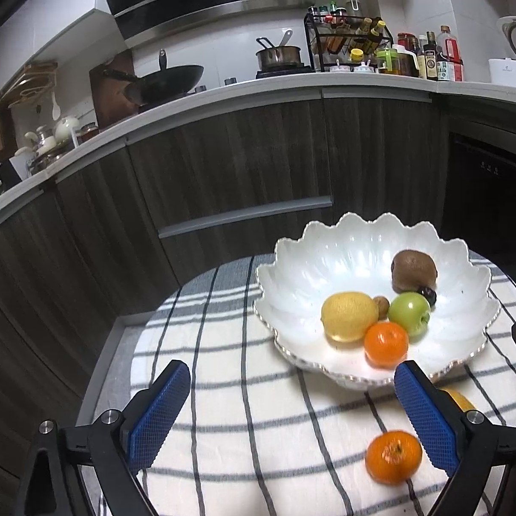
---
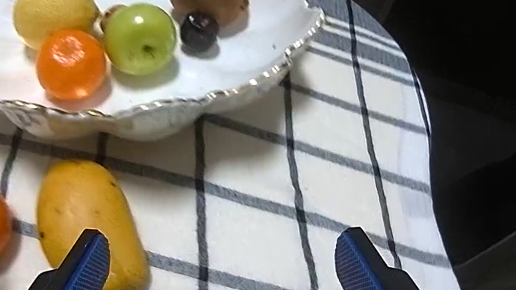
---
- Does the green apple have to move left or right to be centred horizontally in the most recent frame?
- right
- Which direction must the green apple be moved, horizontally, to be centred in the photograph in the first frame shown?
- left
